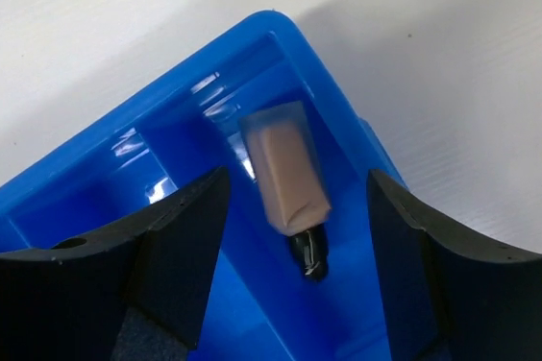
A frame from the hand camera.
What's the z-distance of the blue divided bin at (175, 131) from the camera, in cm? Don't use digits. Twenty-two centimetres.
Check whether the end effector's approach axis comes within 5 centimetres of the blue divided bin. No.
